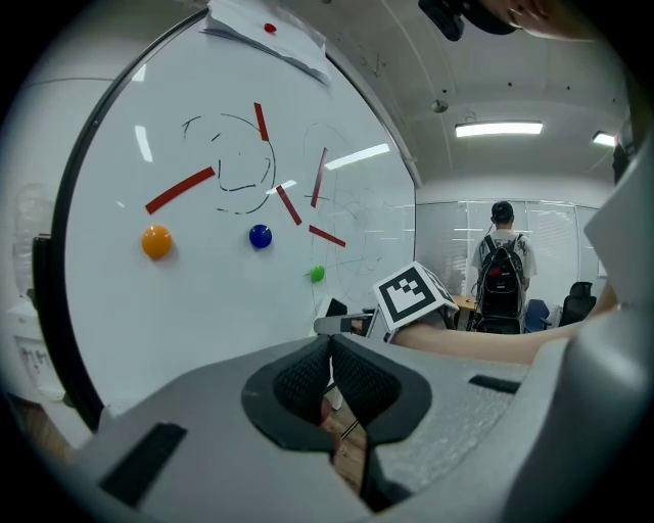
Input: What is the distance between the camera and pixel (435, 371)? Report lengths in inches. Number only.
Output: 2.1
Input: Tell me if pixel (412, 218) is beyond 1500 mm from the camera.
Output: No
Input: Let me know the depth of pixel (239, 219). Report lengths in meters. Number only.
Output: 0.166
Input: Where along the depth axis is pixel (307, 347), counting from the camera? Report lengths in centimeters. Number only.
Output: 8.6
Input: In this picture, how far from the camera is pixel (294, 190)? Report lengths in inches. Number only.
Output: 8.7
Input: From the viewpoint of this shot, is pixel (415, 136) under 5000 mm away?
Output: Yes
